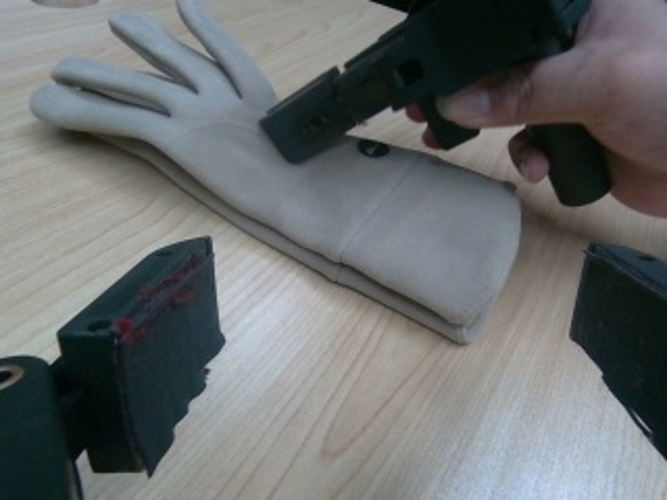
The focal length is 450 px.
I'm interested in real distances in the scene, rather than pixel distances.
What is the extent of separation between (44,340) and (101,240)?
5.0cm

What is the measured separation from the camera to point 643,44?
0.145 meters

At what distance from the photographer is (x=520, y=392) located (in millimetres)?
159

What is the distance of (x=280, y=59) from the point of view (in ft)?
1.144

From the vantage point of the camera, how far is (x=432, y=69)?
150mm

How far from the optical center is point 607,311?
0.084 metres

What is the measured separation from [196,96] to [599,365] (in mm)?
202

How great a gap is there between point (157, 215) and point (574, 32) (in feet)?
0.604

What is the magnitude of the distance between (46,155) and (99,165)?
0.087 feet

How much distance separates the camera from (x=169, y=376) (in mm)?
80

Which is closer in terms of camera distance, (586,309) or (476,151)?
(586,309)

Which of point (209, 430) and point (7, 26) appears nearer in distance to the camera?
point (209, 430)

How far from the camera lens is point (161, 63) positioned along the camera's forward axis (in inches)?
8.90

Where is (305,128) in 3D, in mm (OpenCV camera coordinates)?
(-12, -51, 192)

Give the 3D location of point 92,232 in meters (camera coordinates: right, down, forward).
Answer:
(-0.100, -0.007, 0.193)

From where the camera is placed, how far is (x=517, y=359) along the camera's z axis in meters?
0.170

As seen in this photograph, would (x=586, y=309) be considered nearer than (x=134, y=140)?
Yes
